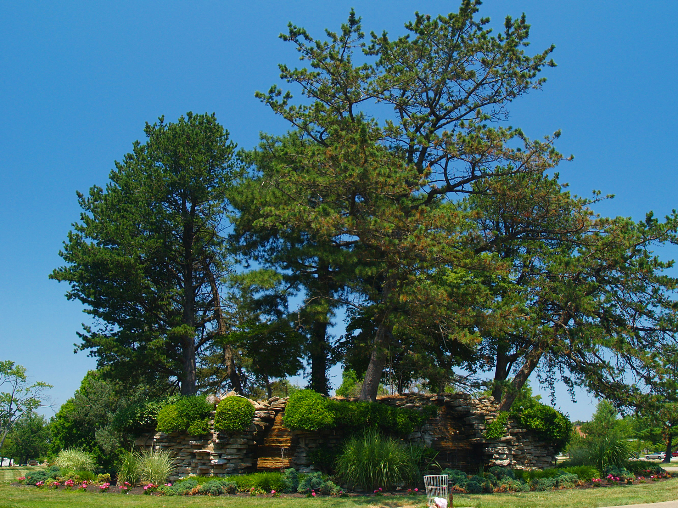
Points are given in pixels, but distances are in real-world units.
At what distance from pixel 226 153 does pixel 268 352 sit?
9.85 meters

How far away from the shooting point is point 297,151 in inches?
677

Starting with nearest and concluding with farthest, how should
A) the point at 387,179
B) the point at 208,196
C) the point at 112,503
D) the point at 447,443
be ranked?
the point at 112,503, the point at 387,179, the point at 447,443, the point at 208,196

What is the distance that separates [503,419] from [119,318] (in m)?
16.2

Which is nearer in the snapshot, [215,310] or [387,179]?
[387,179]

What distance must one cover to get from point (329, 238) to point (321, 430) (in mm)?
5989

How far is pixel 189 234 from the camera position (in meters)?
24.4

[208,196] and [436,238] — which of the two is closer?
[436,238]

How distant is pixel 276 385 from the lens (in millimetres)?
24465

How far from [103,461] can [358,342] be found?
18252mm

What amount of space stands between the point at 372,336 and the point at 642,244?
10020mm

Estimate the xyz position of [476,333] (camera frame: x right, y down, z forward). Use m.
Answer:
(3.64, 2.11, 13.24)

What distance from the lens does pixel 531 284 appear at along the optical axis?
17051 millimetres

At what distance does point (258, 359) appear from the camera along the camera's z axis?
814 inches

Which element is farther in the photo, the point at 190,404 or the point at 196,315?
the point at 196,315

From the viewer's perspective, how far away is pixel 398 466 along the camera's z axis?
13375 mm

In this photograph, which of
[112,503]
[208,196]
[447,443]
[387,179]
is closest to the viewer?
[112,503]

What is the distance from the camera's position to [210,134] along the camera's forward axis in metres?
23.7

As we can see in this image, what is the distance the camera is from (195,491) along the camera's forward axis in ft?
42.7

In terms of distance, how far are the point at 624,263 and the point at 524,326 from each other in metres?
5.16

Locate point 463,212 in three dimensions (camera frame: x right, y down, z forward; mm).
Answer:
(3601, -1196, 14330)

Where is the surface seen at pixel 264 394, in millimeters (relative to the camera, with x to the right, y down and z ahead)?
(-3728, 7004, 25375)

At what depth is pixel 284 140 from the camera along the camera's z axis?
69.7ft
